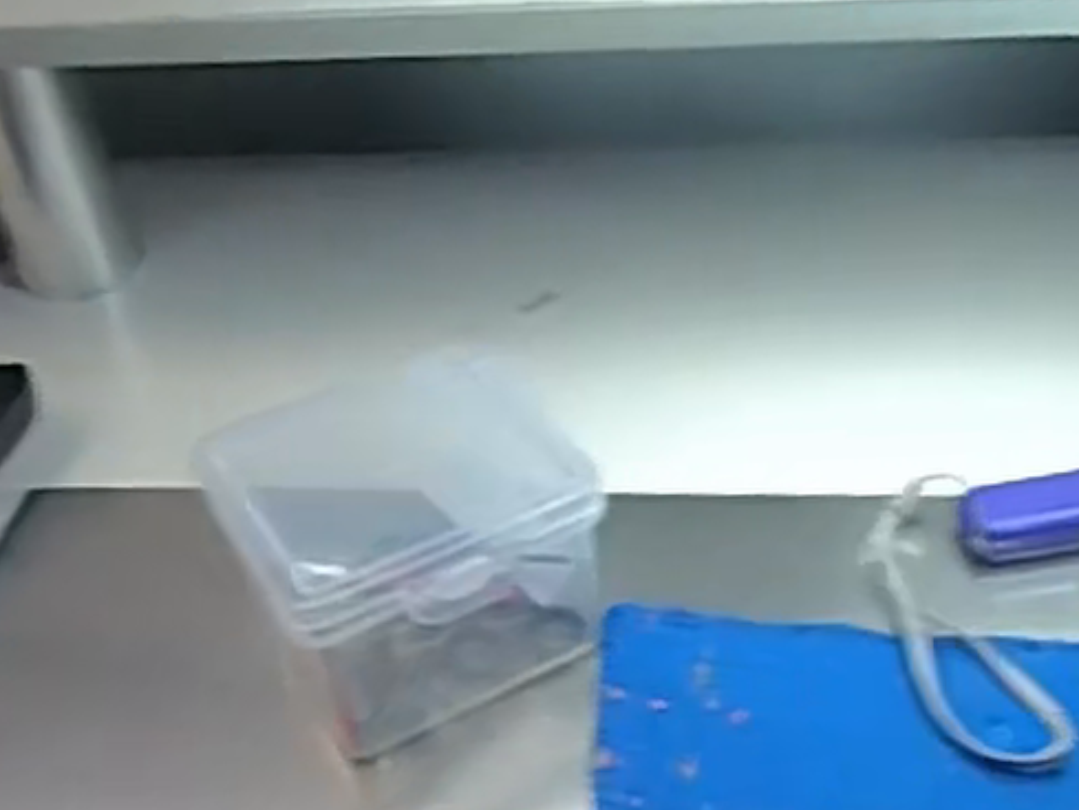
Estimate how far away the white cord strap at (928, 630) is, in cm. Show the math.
Endpoints: (911, 480), (1046, 772)
Physical span ≈ 9.0 cm
Apparent span = √((1046 − 911)² + (772 − 480)²) = 322 px
Focal length ≈ 1610 px
Distance = focal length × physical span ÷ apparent span = 1610 × 9.0 ÷ 322 = 45.0 cm
